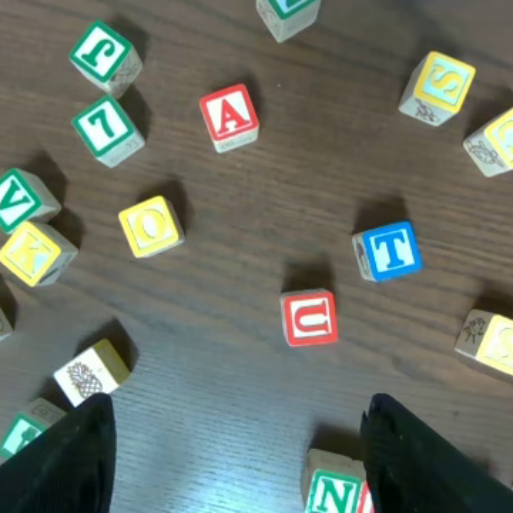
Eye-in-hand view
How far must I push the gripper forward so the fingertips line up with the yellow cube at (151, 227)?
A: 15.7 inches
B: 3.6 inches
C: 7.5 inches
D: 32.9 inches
C
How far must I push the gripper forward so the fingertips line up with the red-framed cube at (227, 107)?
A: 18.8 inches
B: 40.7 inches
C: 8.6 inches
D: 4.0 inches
C
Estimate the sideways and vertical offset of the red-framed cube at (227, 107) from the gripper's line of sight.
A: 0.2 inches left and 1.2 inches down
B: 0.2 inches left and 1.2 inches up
B
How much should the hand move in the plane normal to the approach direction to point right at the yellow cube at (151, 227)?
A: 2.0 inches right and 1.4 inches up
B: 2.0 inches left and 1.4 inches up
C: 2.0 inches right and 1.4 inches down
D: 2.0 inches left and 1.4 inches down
D
